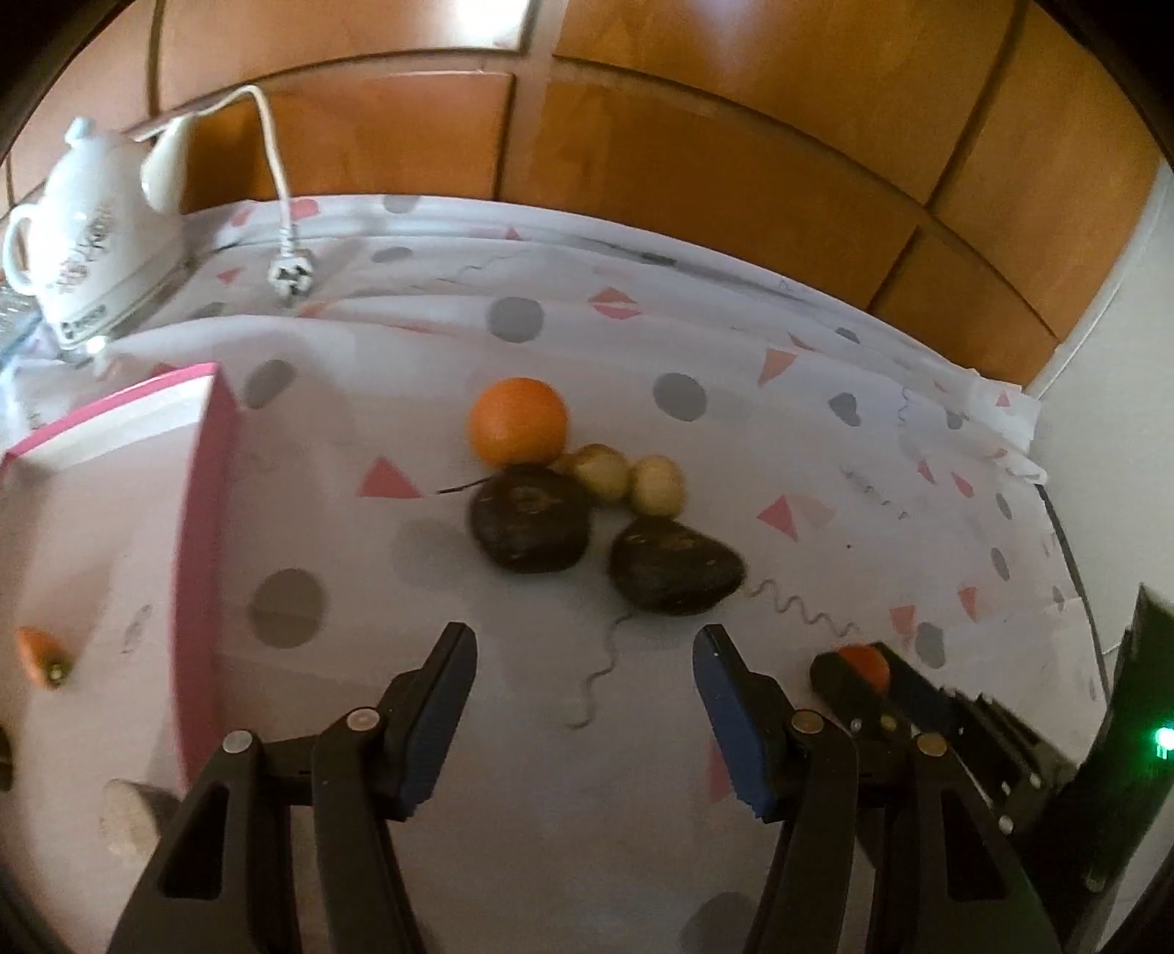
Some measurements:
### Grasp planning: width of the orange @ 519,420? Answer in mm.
About 39mm.

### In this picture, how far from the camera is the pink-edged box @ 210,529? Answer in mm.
About 125mm.

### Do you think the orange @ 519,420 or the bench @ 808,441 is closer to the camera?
The orange, by the look of it.

